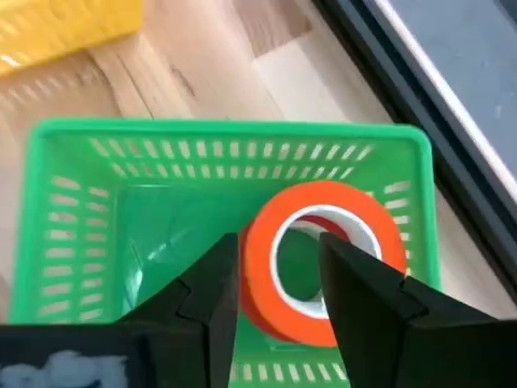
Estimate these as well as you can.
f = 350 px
camera to the orange tape roll at pixel (323, 223) distance pls Roughly 6.0 inches.
camera to the yellow bin at pixel (8, 31) distance pls Roughly 6.0 inches.
camera image wise should i go up or down to be aiming at the yellow bin at pixel (8, 31) Up.
The yellow bin at pixel (8, 31): left or right of the hand? Left.
How far do I shift left or right to line up with the orange tape roll at pixel (323, 223)? Right by 0.8 inches.
